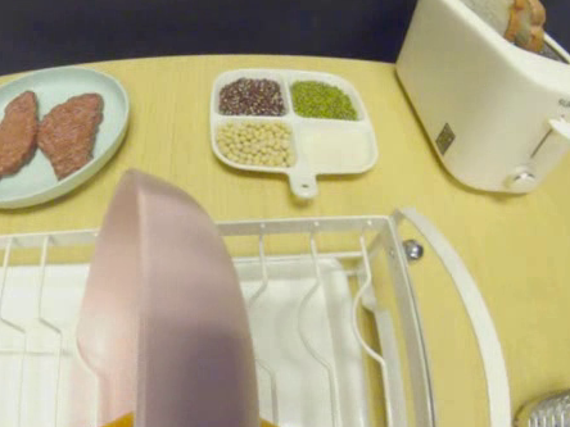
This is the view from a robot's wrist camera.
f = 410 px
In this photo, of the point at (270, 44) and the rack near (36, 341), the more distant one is the point at (270, 44).
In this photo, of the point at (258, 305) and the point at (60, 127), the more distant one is the point at (60, 127).
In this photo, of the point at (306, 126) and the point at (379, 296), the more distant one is the point at (306, 126).
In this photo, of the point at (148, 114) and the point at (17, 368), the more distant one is the point at (148, 114).
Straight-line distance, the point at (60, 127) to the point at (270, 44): 0.348 m.
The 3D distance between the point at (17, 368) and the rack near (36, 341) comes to 0.029 m.
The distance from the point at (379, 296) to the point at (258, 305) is 0.103 m.
